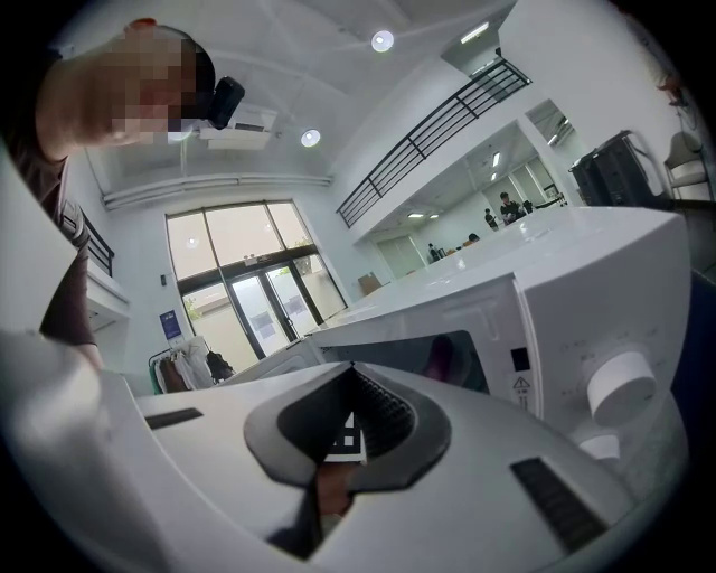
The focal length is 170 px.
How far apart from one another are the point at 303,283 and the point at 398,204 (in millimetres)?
3164

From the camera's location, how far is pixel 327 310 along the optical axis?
168.16 inches

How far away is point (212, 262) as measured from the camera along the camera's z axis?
2.952 metres

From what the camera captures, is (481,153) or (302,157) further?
(302,157)

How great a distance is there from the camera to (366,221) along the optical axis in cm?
478.8

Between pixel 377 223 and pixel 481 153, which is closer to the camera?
pixel 481 153

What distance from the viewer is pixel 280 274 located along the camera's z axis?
3.892 metres

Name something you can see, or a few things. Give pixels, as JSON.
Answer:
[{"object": "control dial", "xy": [621, 386]}]

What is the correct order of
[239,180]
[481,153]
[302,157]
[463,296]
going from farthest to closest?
[302,157] → [239,180] → [481,153] → [463,296]

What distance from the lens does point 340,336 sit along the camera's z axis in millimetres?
228

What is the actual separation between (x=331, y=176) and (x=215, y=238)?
3.965 m

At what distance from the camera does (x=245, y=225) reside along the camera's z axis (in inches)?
143.85

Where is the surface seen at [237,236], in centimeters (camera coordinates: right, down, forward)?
(-283.2, -113.7, 346.6)

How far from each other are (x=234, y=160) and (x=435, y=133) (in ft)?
16.181

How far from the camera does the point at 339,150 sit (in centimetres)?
450.4

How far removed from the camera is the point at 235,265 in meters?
3.250

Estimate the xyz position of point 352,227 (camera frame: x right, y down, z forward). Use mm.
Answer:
(-129, -1774, 5132)

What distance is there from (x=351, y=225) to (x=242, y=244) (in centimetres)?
316.6
